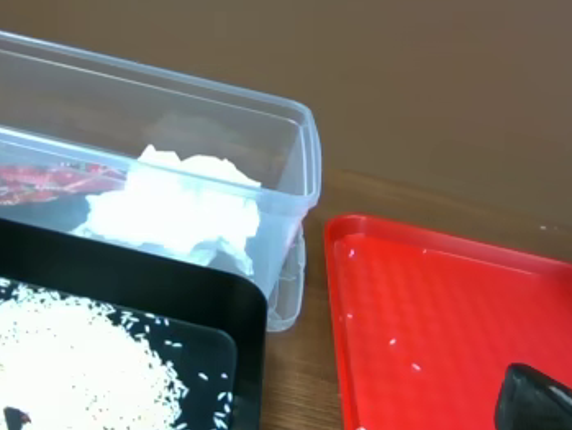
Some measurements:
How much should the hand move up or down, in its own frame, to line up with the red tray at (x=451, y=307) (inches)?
7.7 inches down

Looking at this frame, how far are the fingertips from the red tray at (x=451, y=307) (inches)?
about 15.0 inches

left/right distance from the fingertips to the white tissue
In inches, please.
1.9 inches left

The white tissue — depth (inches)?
about 12.9 inches

